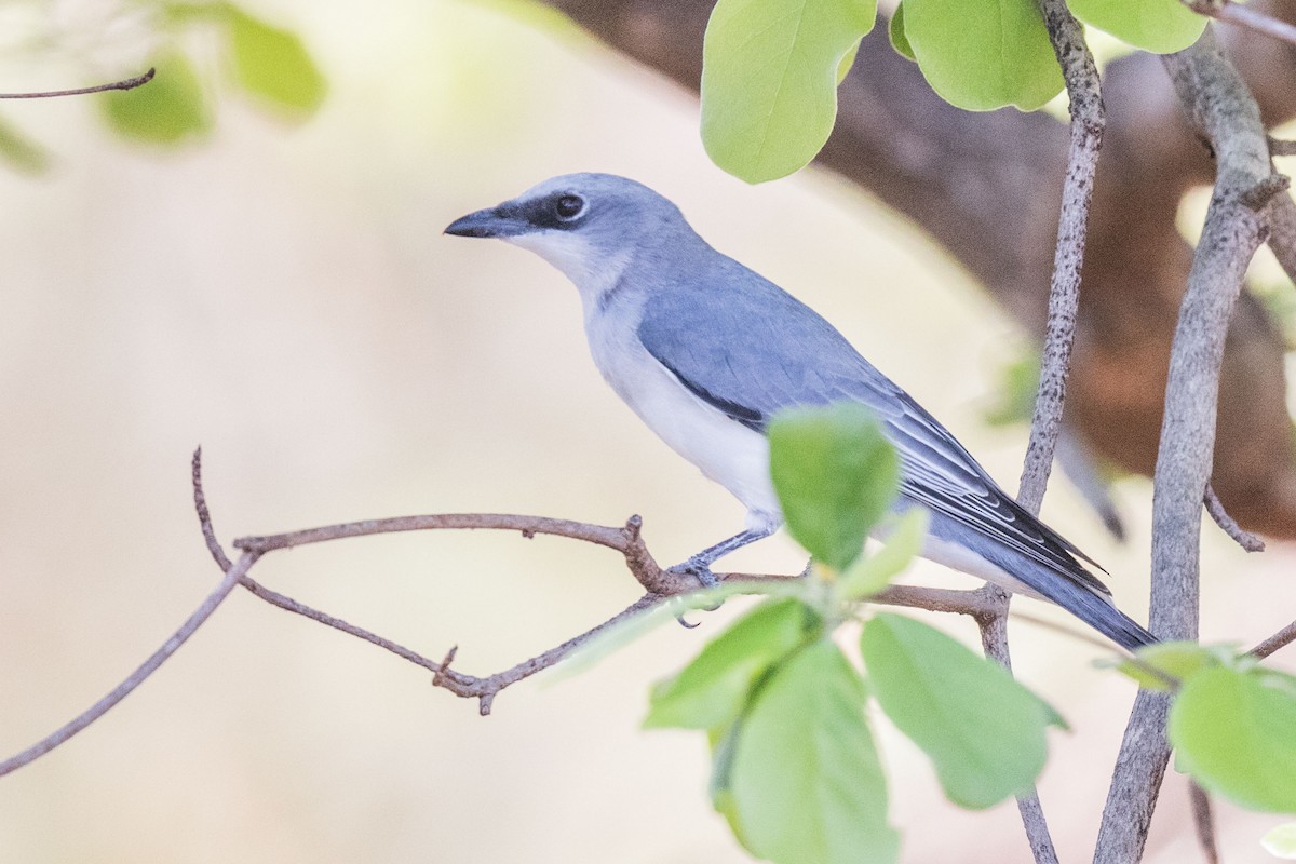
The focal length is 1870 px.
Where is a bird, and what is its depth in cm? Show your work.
Position in the image: (756, 370)
Edges: (501, 205), (1139, 645)
Apparent size = sqrt((1139 - 501)^2 + (645 - 205)^2) = 775 px
Physical size ≈ 22.5 cm
Distance = focal length * physical size / apparent size = 1870 * 22.5 / 775 = 54.3 cm
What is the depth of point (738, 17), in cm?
38.7
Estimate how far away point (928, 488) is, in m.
0.51
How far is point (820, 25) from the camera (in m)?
0.39
